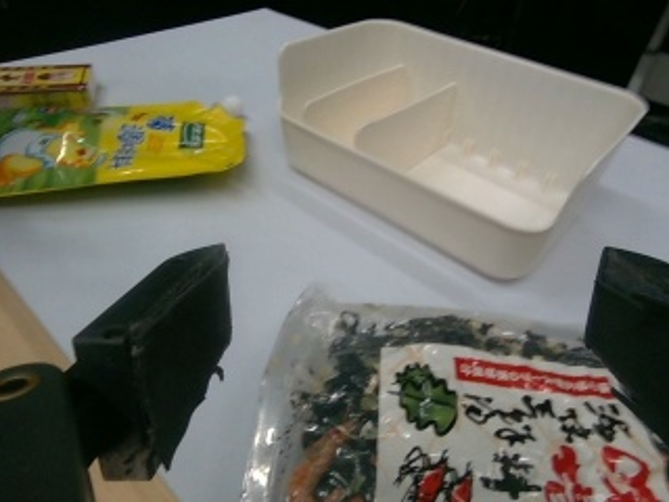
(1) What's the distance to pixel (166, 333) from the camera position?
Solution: Pixel (166, 333) sits about 7 centimetres away.
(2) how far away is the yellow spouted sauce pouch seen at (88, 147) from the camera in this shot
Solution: The yellow spouted sauce pouch seen at (88, 147) sits about 35 centimetres away.
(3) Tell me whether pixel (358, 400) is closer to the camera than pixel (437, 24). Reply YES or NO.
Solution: YES
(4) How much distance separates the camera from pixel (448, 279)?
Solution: Somewhere near 29 centimetres.
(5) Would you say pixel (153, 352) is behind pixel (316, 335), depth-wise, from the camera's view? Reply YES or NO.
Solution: NO
